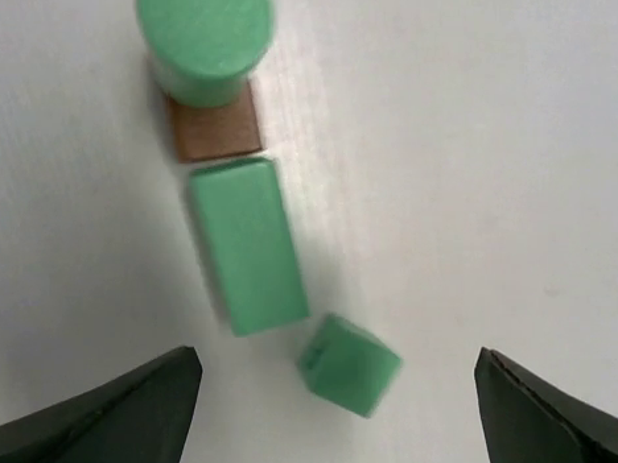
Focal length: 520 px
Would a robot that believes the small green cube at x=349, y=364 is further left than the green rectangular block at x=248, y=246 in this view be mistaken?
yes
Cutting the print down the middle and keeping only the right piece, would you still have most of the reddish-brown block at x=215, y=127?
no
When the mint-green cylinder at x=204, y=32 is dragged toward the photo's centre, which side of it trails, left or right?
left
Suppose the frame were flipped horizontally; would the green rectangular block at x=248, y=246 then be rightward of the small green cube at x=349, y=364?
yes
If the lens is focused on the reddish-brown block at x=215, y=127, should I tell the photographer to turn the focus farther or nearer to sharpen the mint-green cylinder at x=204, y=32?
nearer
